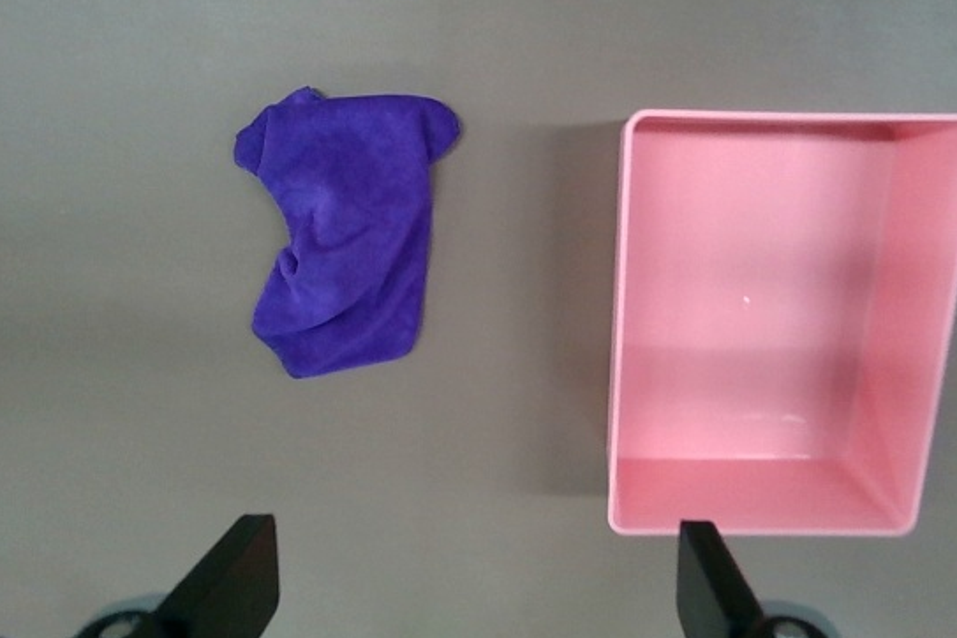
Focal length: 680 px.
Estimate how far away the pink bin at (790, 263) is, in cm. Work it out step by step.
Physical span ~ 33.3 cm
Edges: (789, 532), (804, 114)
Span in pixels = sqrt((804 - 789)**2 + (532 - 114)**2) = 418 px
Distance = focal length * physical span / span in pixels = 680 * 33.3 / 418 = 54.2 cm
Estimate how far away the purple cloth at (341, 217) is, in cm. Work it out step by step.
Physical span ~ 23.3 cm
Edges: (331, 371), (350, 97)
Span in pixels = sqrt((350 - 331)**2 + (371 - 97)**2) = 275 px
Distance = focal length * physical span / span in pixels = 680 * 23.3 / 275 = 57.6 cm
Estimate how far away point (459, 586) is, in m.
0.67
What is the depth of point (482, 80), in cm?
54.0
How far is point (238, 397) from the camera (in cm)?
61.3
